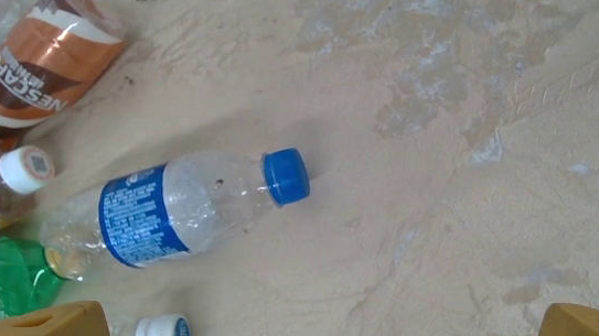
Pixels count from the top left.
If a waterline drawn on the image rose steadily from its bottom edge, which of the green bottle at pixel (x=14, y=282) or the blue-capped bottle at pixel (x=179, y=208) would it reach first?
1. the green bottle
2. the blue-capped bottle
1
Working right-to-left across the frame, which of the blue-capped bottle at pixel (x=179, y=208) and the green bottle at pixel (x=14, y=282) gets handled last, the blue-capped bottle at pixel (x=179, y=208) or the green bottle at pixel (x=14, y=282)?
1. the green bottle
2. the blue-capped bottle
1
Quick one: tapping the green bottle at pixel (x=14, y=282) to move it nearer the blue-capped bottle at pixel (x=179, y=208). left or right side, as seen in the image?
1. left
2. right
1
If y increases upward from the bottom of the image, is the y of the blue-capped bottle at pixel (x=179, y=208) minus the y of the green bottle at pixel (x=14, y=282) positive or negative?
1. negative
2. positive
2
